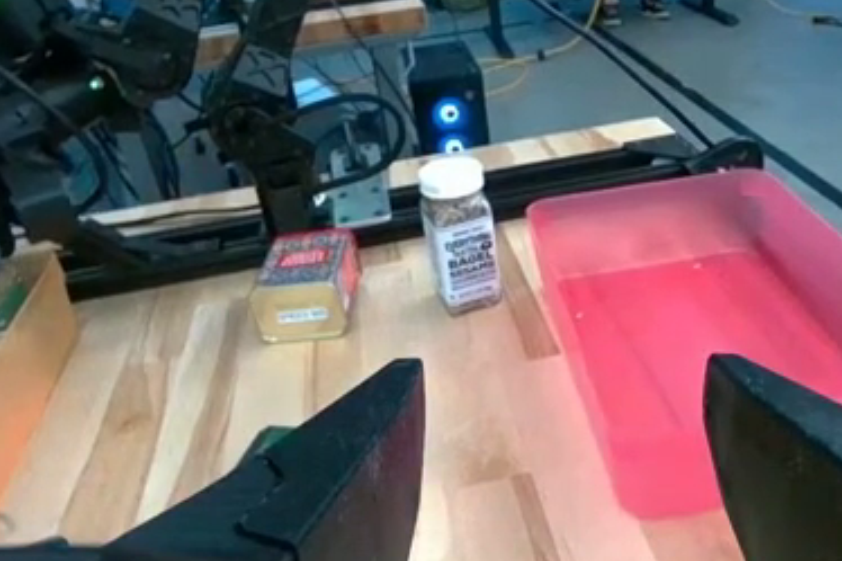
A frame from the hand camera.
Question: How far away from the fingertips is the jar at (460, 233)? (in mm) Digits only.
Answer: 420

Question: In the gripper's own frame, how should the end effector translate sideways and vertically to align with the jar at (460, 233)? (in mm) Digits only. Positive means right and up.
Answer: (-50, -97)

